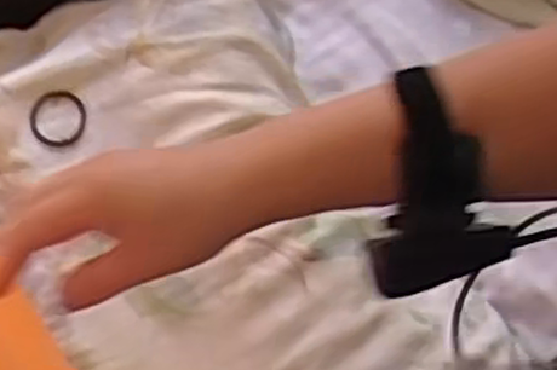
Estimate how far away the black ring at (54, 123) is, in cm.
85.4
